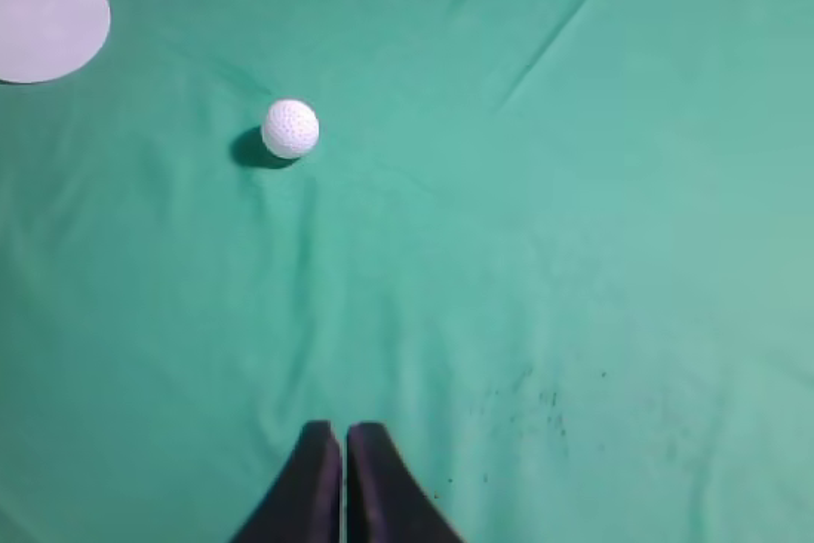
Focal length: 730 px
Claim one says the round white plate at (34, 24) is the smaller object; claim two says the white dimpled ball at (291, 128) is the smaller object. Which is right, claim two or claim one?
claim two

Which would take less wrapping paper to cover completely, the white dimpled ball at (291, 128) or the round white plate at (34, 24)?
the white dimpled ball

